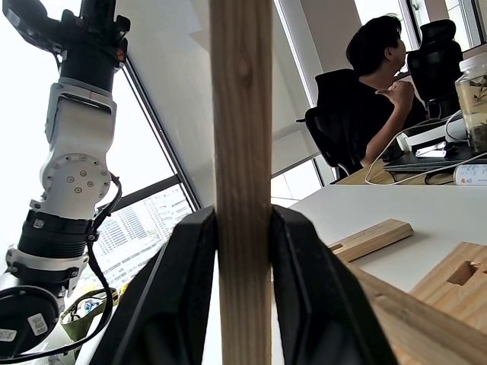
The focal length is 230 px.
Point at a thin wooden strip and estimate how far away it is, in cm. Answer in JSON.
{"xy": [240, 22], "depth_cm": 7.4}
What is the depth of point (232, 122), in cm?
8.1
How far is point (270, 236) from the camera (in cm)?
8.9
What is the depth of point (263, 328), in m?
0.099
